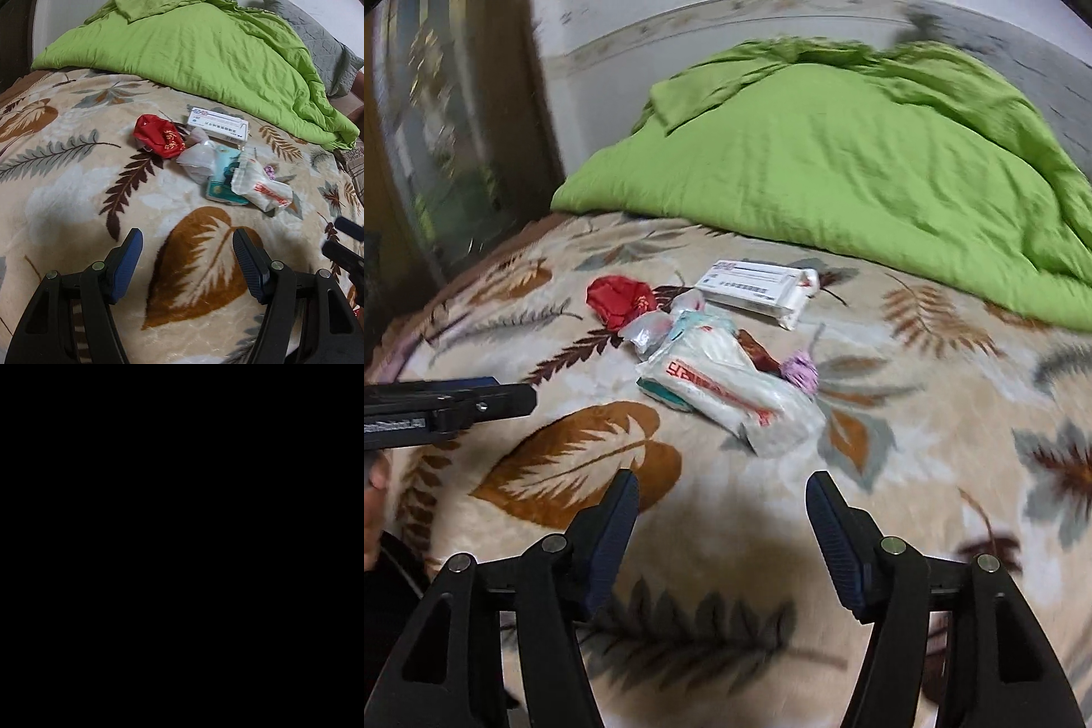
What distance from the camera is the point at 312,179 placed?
344mm

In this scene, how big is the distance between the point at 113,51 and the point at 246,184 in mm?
464

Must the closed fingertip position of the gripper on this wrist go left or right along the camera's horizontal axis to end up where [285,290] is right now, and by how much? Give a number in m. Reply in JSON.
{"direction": "right", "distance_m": 0.039}

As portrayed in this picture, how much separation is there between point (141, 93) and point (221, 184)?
283 millimetres

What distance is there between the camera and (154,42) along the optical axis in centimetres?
35.3

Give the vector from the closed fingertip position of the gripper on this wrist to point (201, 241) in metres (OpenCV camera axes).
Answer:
(0.017, 0.027, 0.050)

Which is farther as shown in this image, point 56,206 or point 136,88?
point 136,88

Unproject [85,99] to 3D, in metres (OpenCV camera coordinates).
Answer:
(-0.200, -0.169, 0.283)

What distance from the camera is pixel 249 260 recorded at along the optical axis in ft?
0.26

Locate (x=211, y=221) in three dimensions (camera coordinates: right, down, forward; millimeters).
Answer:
(35, 47, 202)

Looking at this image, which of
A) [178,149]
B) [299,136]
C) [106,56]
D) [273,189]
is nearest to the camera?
[273,189]

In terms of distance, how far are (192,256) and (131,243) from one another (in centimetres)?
8.7

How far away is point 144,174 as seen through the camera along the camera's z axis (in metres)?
0.22

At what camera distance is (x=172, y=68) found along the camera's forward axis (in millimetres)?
382

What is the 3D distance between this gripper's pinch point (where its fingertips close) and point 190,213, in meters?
0.07

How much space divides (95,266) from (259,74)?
629 mm

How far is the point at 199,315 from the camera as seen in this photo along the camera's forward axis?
4.98 inches

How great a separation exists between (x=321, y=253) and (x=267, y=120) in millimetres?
393

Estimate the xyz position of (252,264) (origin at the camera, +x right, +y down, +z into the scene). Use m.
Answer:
(0.036, 0.042, 0.075)

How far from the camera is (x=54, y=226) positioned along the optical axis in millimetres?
138

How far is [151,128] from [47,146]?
168mm

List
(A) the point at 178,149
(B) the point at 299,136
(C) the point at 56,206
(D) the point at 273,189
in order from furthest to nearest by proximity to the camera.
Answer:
(B) the point at 299,136 > (A) the point at 178,149 > (D) the point at 273,189 > (C) the point at 56,206

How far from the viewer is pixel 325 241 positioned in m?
0.22

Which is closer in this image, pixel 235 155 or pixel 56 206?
pixel 56 206

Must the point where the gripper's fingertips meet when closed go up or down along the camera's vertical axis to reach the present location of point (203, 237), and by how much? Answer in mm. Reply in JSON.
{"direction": "down", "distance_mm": 24}

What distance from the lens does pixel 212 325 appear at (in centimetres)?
12.1
